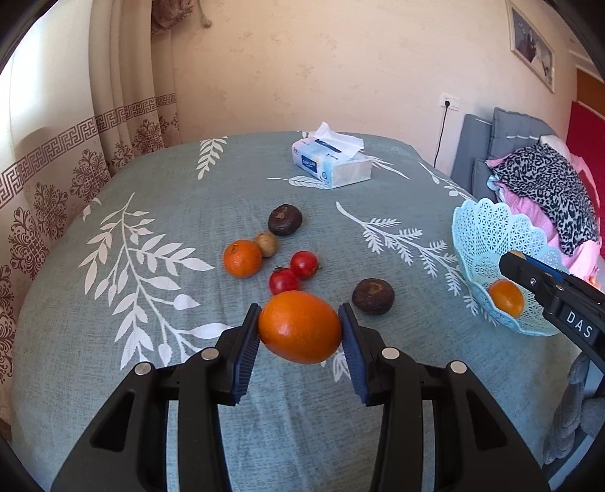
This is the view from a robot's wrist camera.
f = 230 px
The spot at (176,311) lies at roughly 19.7 cm from the camera.
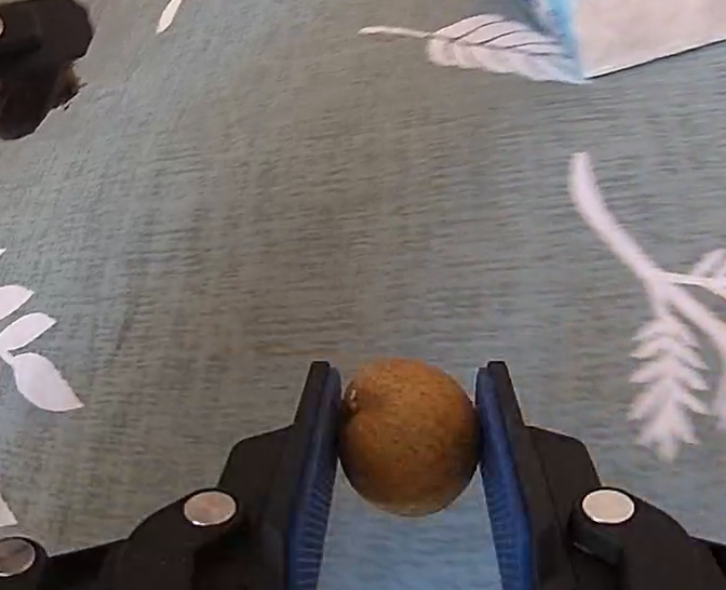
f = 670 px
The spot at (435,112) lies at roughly 24.7 cm from the camera.
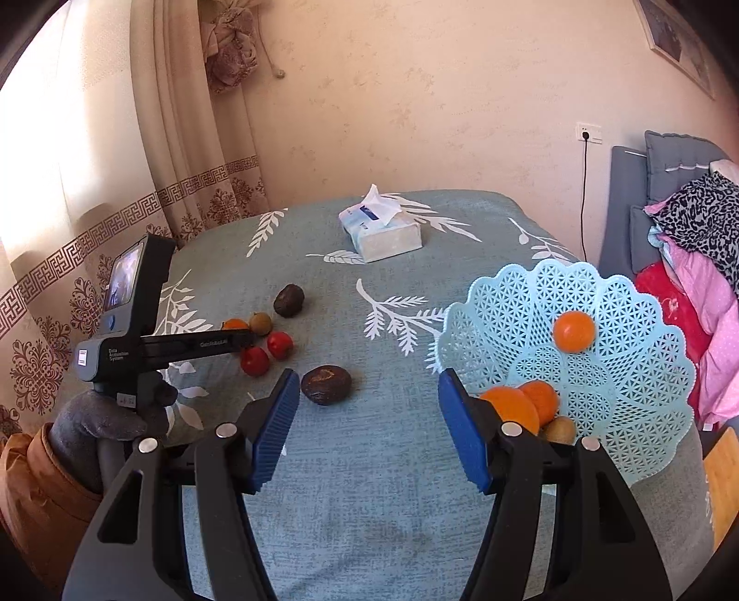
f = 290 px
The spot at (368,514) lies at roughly 14.6 cm from the camera.
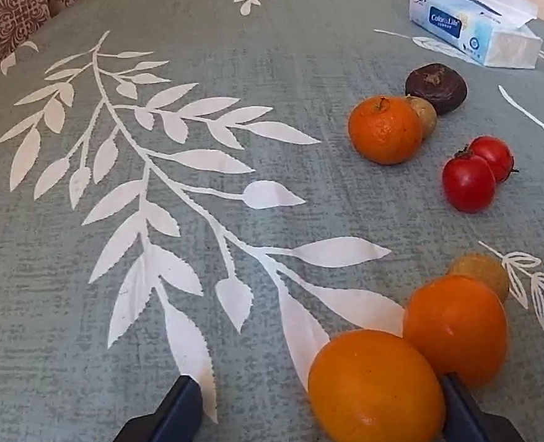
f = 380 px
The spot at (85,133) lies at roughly 21.4 cm from the camera.
